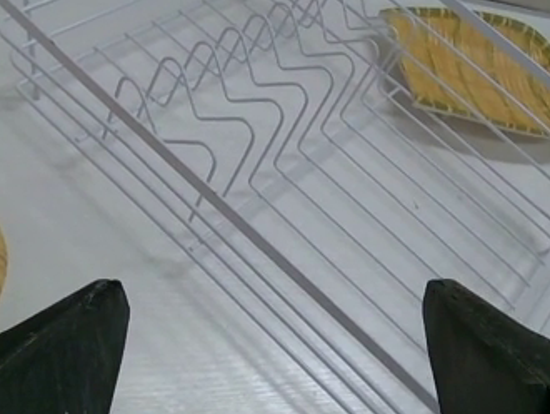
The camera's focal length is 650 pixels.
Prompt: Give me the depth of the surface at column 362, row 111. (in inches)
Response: 23.4 inches

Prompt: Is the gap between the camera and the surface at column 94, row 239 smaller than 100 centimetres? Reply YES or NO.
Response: YES

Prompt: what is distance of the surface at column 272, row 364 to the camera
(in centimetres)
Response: 42.5 centimetres

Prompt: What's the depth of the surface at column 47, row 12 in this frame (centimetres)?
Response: 53.8 centimetres

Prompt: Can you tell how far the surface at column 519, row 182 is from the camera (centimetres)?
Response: 60.9 centimetres

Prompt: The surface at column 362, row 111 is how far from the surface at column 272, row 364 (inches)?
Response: 10.5 inches

